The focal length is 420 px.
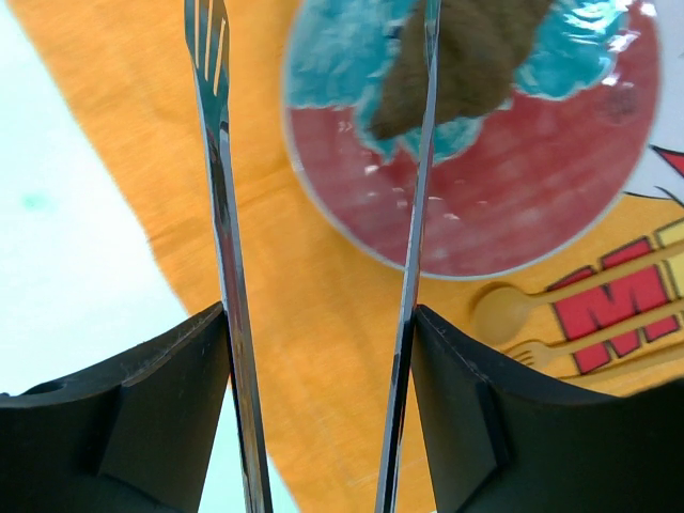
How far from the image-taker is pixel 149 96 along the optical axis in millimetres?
268

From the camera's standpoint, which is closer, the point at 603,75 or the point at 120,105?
the point at 603,75

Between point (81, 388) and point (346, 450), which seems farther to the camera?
point (346, 450)

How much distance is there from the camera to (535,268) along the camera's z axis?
11.08 inches

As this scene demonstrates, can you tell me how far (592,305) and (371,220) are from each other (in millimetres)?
166

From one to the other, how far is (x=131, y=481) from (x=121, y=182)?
249mm

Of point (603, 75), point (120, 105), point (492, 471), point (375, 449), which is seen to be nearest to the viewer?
point (492, 471)

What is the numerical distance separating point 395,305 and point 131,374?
0.735 feet

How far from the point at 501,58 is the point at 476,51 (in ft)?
0.053

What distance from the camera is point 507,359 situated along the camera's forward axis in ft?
0.304

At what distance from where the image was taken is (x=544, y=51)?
0.808 feet

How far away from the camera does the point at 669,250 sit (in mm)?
277

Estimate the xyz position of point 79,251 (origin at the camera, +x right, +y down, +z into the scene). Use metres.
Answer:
(-0.182, -0.008, 0.292)

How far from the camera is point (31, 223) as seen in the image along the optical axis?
0.948 ft

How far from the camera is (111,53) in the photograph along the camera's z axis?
0.863 ft

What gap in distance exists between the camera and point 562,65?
0.247 metres

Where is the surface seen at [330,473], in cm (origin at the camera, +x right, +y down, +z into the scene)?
(-0.5, 16.3, 32.1)

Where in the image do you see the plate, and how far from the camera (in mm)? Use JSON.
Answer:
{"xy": [513, 203], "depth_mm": 263}
